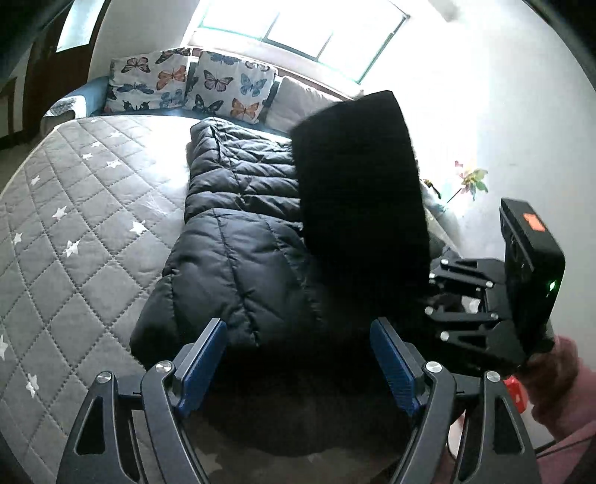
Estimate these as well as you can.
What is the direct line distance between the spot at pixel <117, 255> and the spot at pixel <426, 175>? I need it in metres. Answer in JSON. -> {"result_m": 2.438}
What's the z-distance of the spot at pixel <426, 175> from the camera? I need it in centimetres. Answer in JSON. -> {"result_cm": 194.5}
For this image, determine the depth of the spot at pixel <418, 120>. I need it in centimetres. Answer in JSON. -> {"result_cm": 200.9}
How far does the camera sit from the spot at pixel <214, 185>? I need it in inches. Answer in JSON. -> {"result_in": 10.9}
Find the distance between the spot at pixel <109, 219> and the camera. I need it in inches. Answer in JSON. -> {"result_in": 8.6}
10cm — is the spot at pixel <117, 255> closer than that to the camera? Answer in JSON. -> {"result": false}
